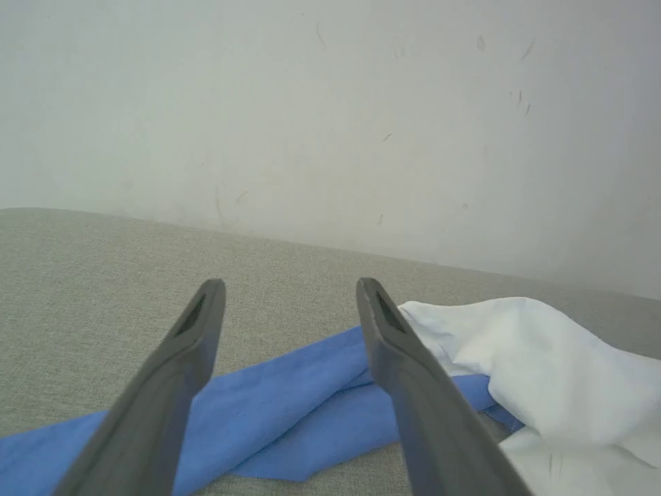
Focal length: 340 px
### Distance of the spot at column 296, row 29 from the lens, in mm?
408

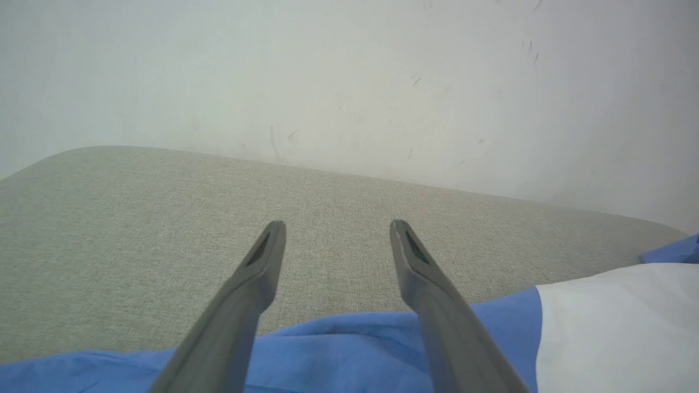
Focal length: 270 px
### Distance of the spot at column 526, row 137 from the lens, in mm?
513

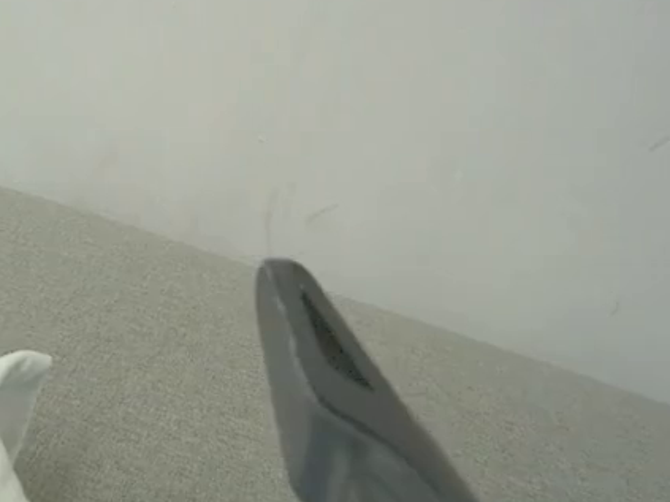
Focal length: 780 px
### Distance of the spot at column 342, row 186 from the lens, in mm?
636

